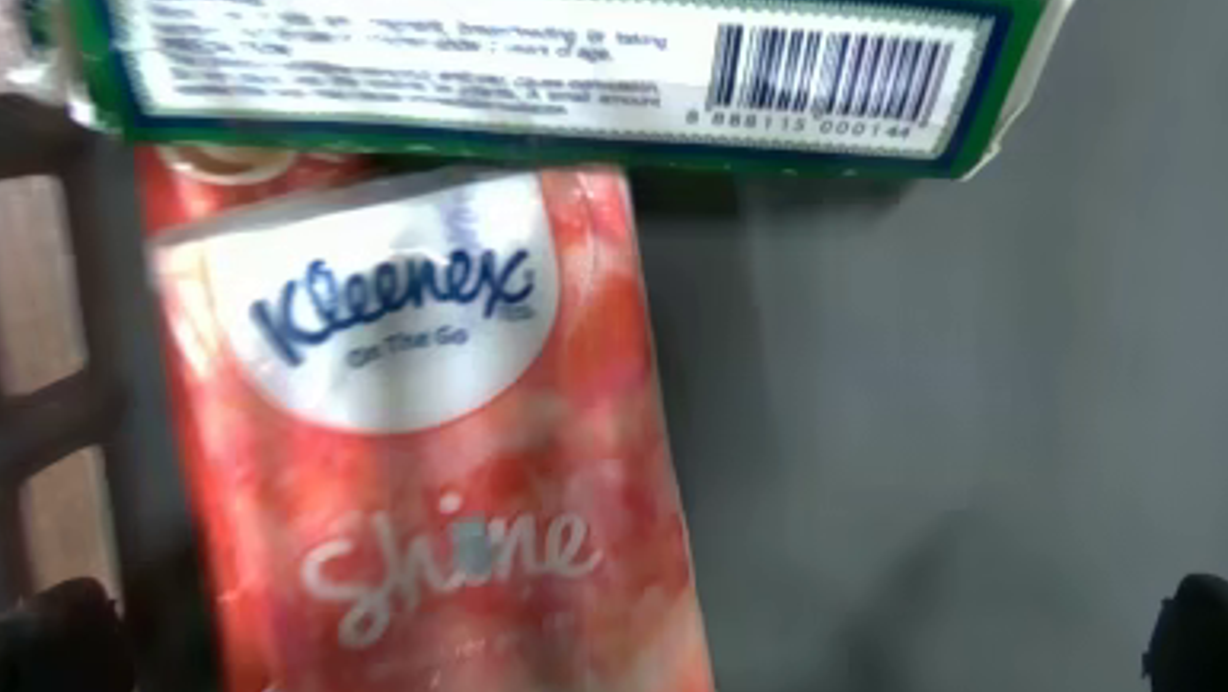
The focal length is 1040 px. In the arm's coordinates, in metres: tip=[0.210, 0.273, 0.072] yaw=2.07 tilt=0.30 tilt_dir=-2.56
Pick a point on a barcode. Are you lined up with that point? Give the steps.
Barcode: pixel (789, 71)
Where the gripper would land: (647, 521)
Gap right in the image ≈ 0.014 m
Gap up in the image ≈ 0.051 m
Image right, in the arm's axes = (cos(yaw), sin(yaw)) = (cos(2.07), sin(2.07)) = (-0.479, 0.878)
Image up, in the arm's axes = (-sin(yaw), cos(yaw)) = (-0.878, -0.479)
Move = gap right × image right + gap up × image up = 0.014 × (-0.479, 0.878) + 0.051 × (-0.878, -0.479) = (-0.051, -0.012) m
New position = tip + move = (0.210, 0.273) + (-0.051, -0.012) = (0.159, 0.261) m
Distance to move = √((-0.051)² + (-0.012)²) = 0.052 m
Lined up (within 0.02 m)? 0.052 ≥ 0.02, so no
